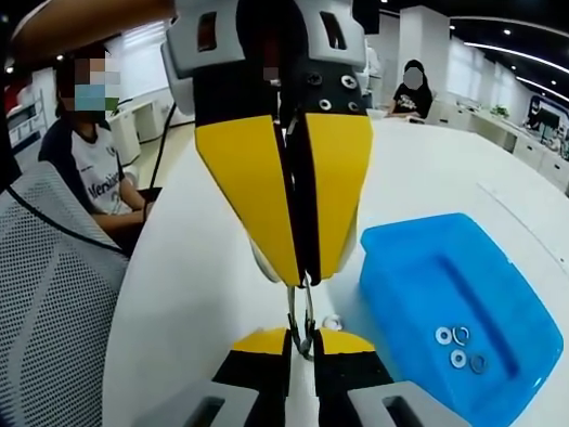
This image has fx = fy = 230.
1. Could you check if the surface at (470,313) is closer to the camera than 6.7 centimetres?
nope
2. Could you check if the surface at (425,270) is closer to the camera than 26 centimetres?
yep
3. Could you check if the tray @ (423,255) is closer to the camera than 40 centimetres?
yep
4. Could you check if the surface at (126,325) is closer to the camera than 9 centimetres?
nope
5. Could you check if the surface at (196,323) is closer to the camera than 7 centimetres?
nope
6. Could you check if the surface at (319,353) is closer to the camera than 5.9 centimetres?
nope
